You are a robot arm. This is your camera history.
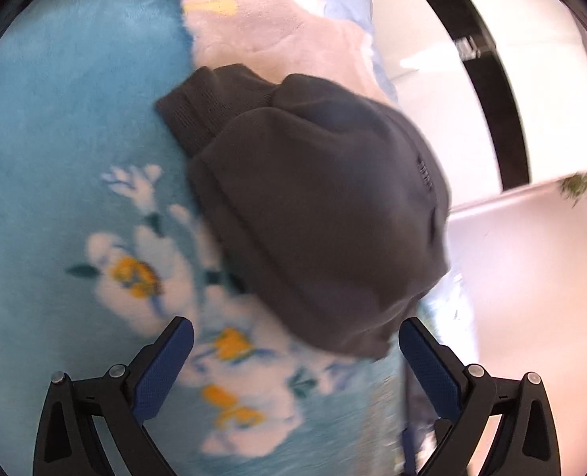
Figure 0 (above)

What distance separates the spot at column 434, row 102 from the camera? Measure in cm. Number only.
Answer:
122.0
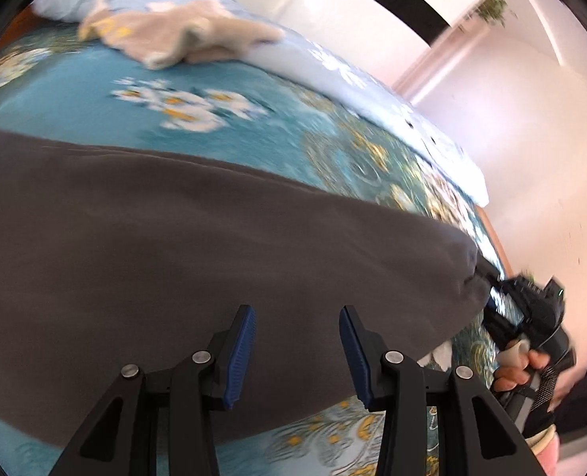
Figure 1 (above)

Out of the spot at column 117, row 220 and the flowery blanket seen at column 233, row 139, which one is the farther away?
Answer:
flowery blanket seen at column 233, row 139
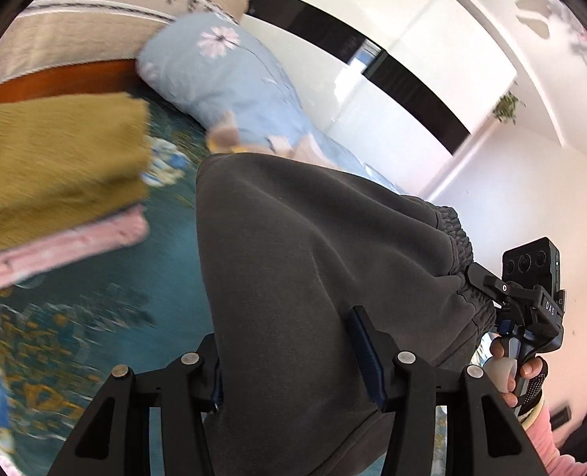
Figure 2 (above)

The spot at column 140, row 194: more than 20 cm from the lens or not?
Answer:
yes
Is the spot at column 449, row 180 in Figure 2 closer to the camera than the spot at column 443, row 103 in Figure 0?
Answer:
no
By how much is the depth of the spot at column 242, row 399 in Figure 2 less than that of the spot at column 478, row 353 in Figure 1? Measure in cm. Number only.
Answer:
19.7
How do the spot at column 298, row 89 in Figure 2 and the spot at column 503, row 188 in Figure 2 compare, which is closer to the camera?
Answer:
spot at column 298, row 89 in Figure 2
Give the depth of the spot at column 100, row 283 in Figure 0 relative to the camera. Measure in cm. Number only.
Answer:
11.6
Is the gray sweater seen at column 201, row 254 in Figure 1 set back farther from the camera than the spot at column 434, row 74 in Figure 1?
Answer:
no
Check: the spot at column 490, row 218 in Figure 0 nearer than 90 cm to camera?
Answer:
no
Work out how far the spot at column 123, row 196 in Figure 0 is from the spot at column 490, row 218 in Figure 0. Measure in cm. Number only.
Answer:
252.0
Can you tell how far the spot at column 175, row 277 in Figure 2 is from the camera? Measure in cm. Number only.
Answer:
29.4
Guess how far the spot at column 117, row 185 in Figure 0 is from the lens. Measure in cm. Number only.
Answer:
14.2
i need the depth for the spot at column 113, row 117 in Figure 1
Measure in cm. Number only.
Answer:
17.8
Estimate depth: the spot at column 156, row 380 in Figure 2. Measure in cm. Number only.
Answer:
6.3
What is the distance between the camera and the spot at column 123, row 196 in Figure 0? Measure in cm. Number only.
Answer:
14.4
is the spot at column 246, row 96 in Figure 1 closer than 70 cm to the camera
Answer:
yes
